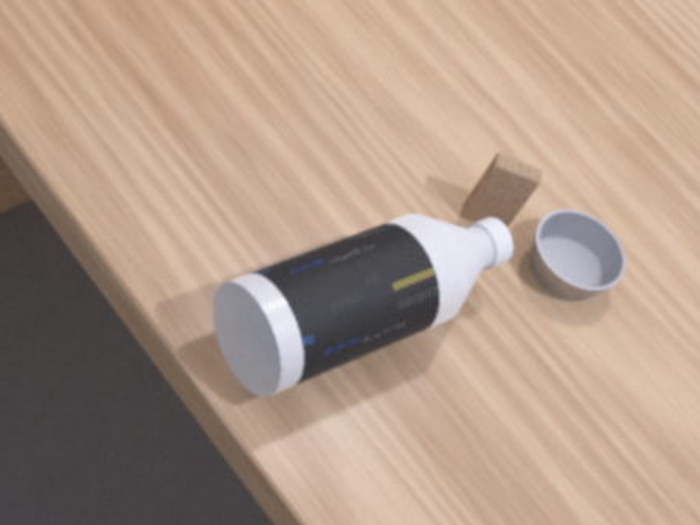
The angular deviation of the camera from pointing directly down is 39°.
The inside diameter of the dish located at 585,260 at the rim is 5.9cm.
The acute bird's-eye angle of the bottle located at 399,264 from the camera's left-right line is 34°.
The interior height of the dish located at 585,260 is 1.9cm.
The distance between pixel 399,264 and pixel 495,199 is 13.4cm.
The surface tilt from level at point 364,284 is 15°.
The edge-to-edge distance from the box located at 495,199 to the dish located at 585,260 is 1.5cm.
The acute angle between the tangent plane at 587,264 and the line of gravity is 90°.
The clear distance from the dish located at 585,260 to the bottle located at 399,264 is 3.1cm.
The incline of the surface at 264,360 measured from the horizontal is 90°.
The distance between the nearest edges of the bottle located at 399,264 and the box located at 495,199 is 2.8cm.
